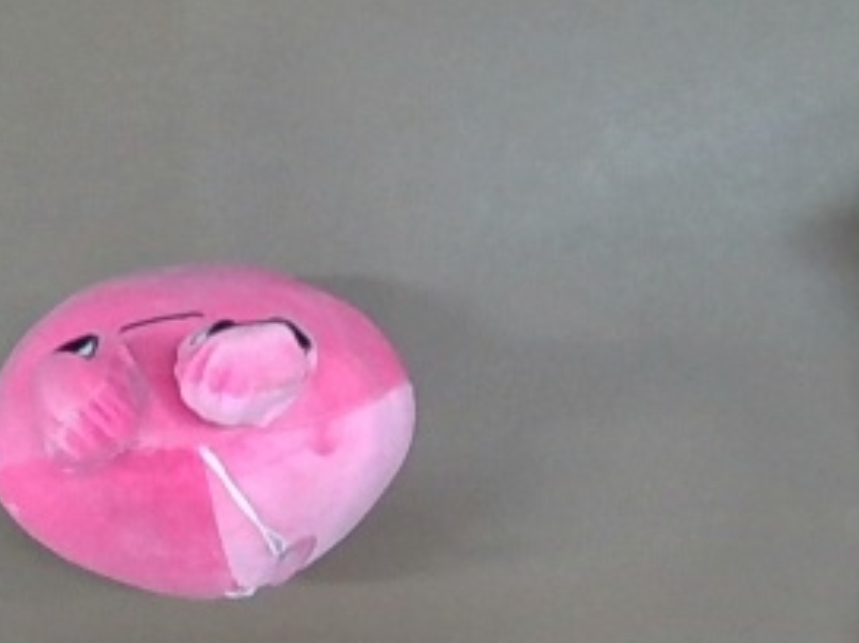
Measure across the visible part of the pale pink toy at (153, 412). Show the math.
Actual span ≈ 16.4 cm
Edge pixels: (7, 364), (380, 488)
Apparent span = sqrt((380 - 7)^2 + (488 - 364)^2) = 393 px
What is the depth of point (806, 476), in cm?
62.5
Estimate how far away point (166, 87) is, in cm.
60.6
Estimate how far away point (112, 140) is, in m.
0.611
